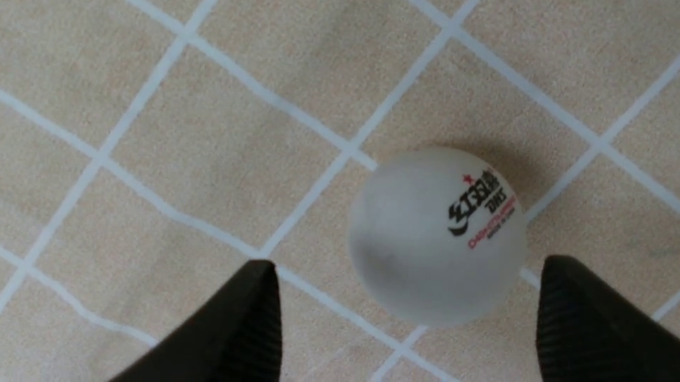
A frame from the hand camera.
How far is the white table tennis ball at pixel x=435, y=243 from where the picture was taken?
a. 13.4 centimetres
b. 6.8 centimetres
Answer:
a.
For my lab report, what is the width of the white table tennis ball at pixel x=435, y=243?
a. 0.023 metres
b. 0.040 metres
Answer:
b.
